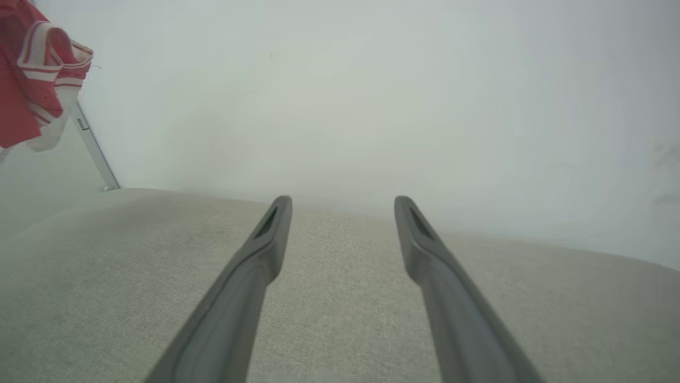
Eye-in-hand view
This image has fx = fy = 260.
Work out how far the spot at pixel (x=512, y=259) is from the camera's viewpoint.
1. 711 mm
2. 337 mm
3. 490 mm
2
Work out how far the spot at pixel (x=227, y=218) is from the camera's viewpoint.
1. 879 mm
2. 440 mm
2
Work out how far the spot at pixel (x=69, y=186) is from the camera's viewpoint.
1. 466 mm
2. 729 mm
2
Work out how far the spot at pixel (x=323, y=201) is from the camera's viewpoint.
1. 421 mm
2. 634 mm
2
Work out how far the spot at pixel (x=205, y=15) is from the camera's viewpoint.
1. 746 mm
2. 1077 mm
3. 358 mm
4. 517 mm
4
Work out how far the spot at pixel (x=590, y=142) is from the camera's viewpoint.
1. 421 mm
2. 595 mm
1
